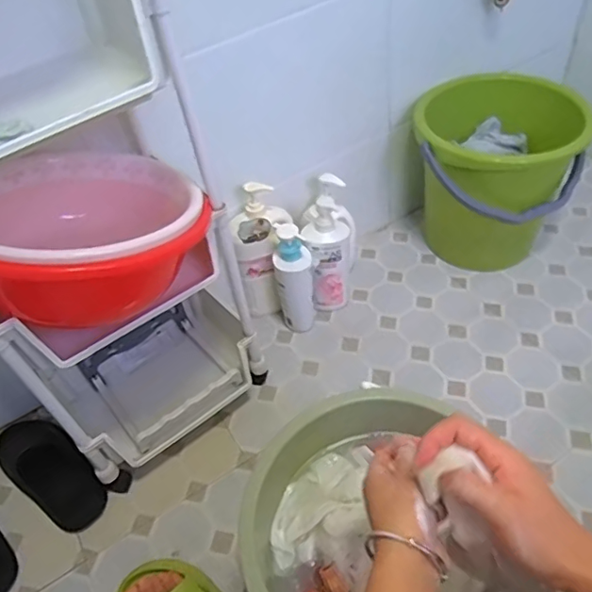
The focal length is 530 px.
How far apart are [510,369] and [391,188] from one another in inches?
19.24

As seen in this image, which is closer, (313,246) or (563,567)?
(563,567)

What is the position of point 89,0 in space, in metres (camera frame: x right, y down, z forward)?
(-0.258, -0.368, 0.662)

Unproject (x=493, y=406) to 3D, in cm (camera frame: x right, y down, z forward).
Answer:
(35.6, 20.0, 95.9)

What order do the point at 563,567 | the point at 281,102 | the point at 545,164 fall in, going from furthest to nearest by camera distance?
the point at 281,102
the point at 545,164
the point at 563,567

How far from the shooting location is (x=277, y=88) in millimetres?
1072

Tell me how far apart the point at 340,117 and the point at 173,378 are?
0.642 metres

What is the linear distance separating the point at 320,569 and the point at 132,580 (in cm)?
26.7

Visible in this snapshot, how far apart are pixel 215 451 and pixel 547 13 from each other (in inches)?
49.04

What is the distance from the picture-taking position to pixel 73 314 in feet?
2.196

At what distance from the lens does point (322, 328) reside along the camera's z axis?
1107 millimetres

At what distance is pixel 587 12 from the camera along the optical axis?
124.8 cm

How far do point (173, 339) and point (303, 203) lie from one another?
42.6 cm

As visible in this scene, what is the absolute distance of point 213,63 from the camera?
1017 mm

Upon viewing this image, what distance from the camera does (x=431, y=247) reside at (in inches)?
48.45

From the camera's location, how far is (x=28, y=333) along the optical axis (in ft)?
2.073

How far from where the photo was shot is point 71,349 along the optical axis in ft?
2.198

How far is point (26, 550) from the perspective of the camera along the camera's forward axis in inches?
33.86

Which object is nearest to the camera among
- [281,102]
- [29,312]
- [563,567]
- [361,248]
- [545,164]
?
[563,567]

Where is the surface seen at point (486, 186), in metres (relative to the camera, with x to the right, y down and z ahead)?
(0.364, -0.210, 1.015)

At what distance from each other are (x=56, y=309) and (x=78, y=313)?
0.095 feet

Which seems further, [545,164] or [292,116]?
[292,116]

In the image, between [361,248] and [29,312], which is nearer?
[29,312]
